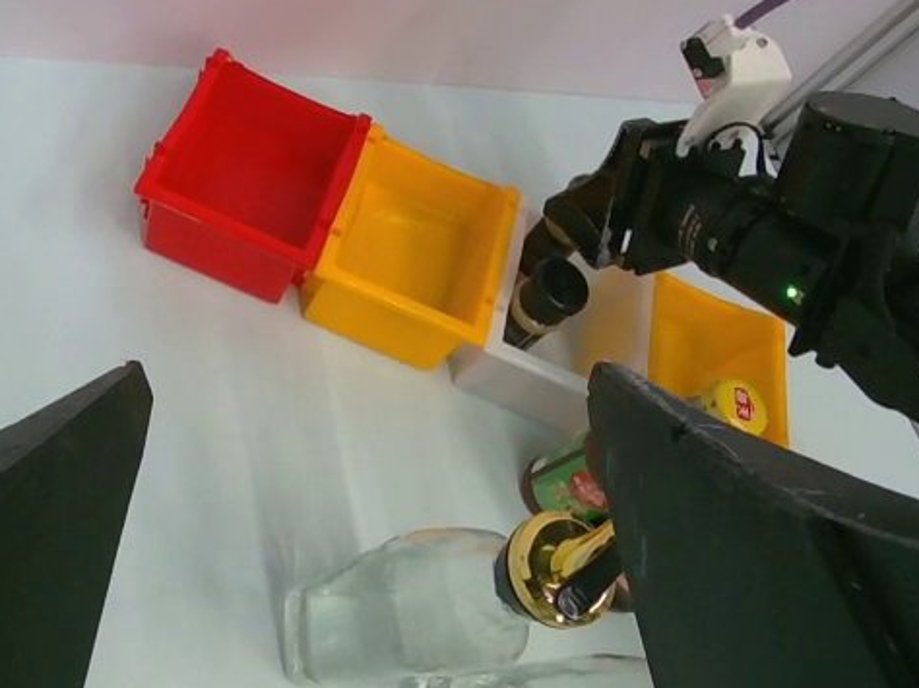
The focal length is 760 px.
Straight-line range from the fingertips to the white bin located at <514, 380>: 39.1 centimeters.
